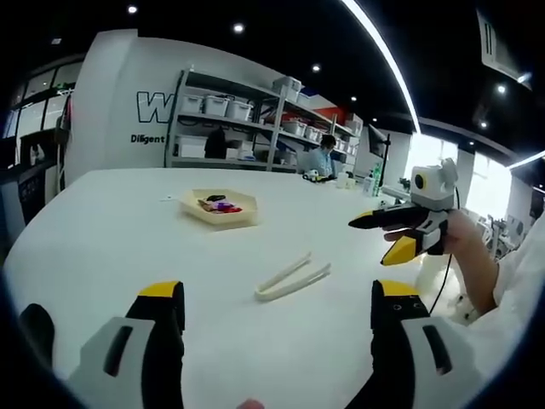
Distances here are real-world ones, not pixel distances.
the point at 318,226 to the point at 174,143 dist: 2.32 meters
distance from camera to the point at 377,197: 1.28 meters
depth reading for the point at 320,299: 0.22 meters
